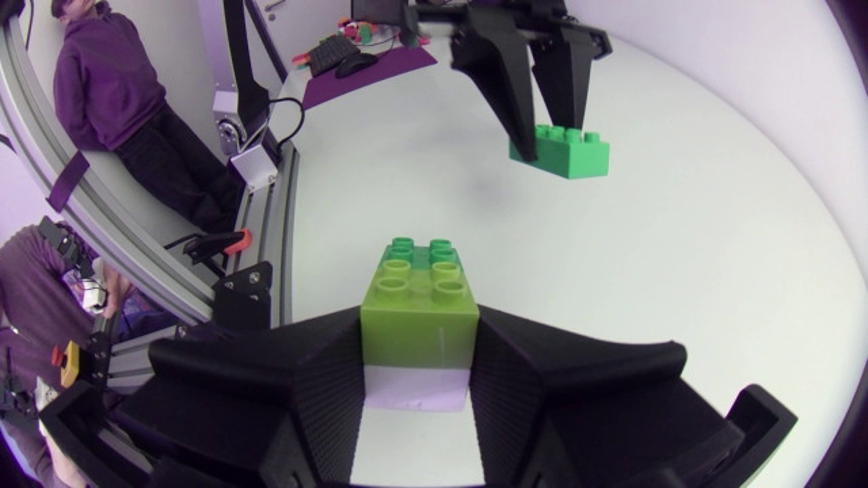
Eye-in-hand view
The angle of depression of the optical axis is 52°.
